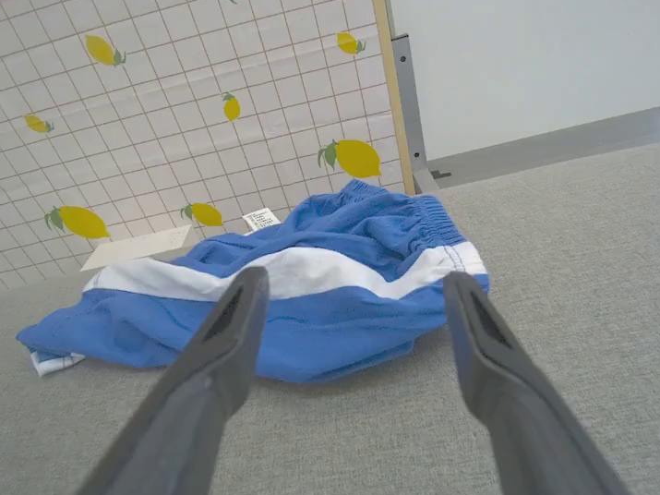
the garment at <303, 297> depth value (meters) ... 0.248
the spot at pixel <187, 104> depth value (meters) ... 0.830
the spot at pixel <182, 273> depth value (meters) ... 0.284
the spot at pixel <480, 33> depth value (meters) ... 0.938
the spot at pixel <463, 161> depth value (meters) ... 1.094
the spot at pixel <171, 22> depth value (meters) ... 0.754
